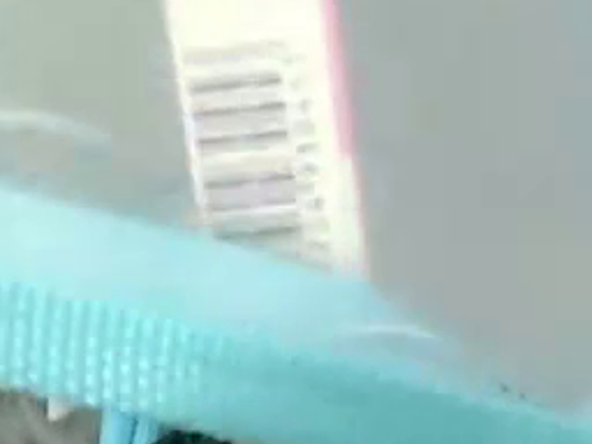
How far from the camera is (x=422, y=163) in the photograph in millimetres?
192

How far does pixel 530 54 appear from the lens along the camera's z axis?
0.619ft

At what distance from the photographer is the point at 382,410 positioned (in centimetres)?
11.7

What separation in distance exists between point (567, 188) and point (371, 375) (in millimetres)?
92

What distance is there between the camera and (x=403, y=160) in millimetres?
192

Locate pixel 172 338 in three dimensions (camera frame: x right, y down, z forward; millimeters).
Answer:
(-13, 12, 112)

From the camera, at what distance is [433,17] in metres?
0.188

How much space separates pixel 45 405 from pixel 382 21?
0.105 meters

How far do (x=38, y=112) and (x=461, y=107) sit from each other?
74 millimetres

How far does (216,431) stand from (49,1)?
94 mm

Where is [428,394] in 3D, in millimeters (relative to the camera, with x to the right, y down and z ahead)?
(15, 20, 117)

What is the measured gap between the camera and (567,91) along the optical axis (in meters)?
0.190

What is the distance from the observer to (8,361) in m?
0.113

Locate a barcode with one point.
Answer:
(255,109)

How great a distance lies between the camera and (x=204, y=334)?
112 millimetres
